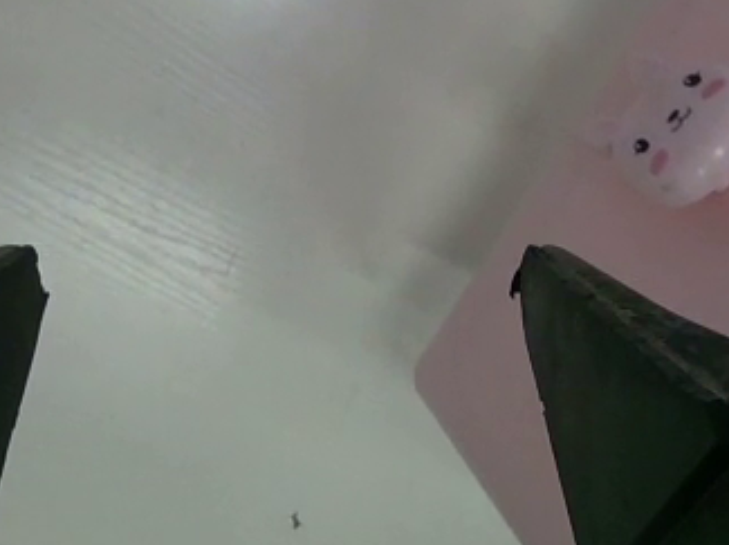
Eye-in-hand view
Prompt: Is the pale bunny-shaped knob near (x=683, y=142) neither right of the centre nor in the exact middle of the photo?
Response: no

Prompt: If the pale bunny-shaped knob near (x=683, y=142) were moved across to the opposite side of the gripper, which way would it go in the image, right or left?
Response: left

